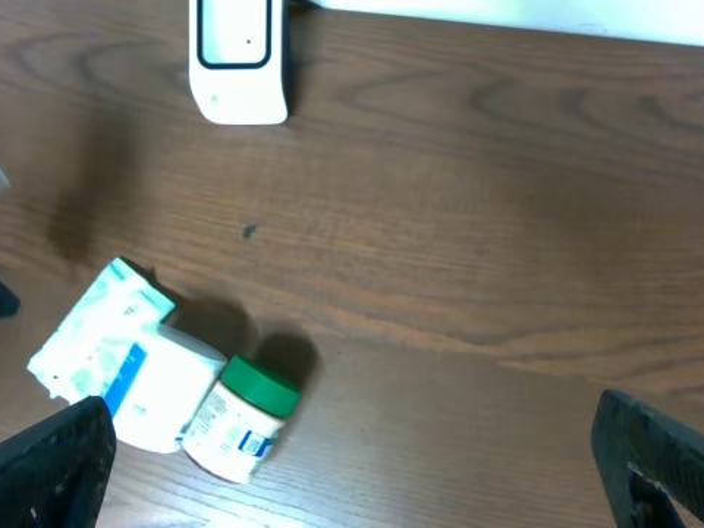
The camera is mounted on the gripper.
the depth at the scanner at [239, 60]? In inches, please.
The depth is 17.3 inches.
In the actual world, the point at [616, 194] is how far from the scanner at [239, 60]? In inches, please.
About 14.8 inches.
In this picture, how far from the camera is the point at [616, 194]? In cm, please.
I'd estimate 45.1 centimeters.
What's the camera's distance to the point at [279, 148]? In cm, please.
I'd say 48.9 centimeters.
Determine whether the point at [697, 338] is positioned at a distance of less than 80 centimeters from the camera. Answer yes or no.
Yes
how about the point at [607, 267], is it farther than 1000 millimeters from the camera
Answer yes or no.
No
